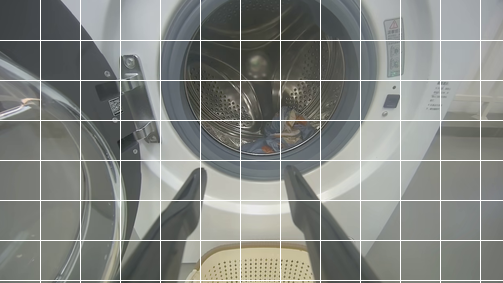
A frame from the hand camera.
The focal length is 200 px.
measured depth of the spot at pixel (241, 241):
0.469 m
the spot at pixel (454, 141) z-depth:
1.102 m
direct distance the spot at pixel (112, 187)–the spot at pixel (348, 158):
0.376 m
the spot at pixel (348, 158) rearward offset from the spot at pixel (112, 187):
0.201 m
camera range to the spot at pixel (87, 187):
0.215 m
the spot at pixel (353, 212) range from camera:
0.430 m
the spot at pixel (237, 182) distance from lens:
0.407 m
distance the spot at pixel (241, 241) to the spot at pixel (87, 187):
0.353 m
